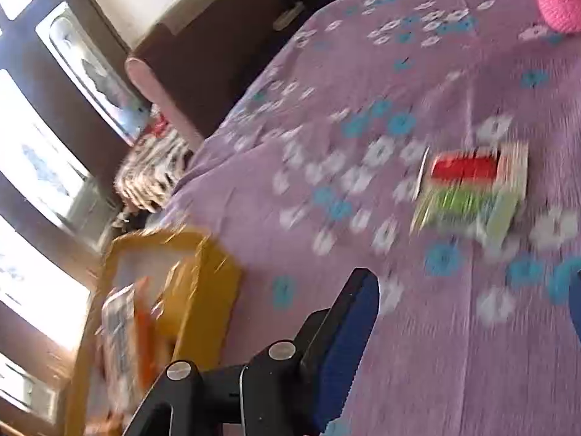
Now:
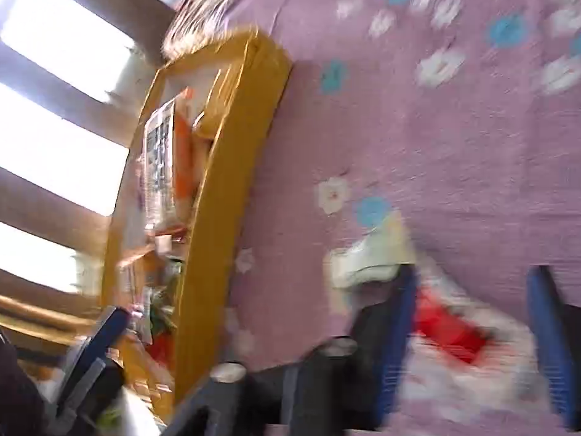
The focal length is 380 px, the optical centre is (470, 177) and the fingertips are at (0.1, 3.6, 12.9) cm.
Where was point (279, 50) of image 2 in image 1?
[230, 256]
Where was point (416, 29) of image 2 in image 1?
[357, 251]
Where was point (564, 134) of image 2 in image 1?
[502, 366]
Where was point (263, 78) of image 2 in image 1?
[216, 287]
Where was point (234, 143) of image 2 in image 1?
[194, 347]
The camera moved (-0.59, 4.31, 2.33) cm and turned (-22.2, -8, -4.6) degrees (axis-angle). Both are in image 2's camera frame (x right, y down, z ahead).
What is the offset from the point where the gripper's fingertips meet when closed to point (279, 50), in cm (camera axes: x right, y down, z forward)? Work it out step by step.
Same point in image 1: (230, 256)
Lens distortion: too large to triangulate
Estimated depth: about 26.0 cm
Right of the camera: about -15.0 cm
Down from the camera: about -10.0 cm
Offset = (right, down, depth) - fingertips = (-15.0, -10.0, 26.0) - (0.1, 3.6, 12.9) = (-15.1, -13.6, 13.1) cm
Between the fingers? no
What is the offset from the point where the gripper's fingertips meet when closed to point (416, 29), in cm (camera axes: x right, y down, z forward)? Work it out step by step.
Same point in image 1: (357, 251)
Lens distortion: too large to triangulate
Estimated depth: about 22.6 cm
Right of the camera: about -3.4 cm
Down from the camera: about -9.4 cm
Offset = (right, down, depth) - fingertips = (-3.4, -9.4, 22.6) - (0.1, 3.6, 12.9) = (-3.5, -13.0, 9.7) cm
Between the fingers? no
